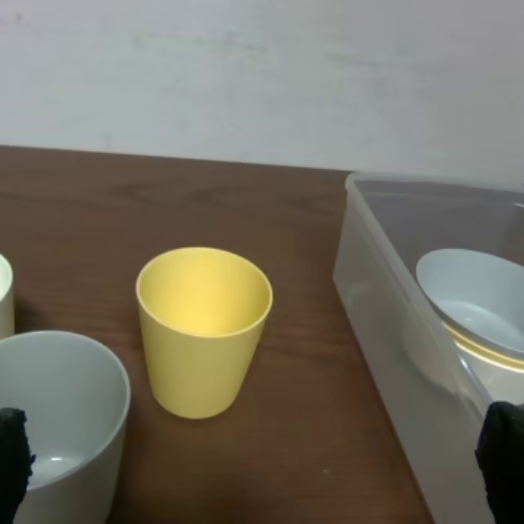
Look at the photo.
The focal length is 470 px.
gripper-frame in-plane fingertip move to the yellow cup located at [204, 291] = 2.6 cm to the left, then 7.7 cm down
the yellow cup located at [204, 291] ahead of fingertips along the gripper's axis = 19.2 cm
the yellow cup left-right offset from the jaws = 2.6 cm to the left
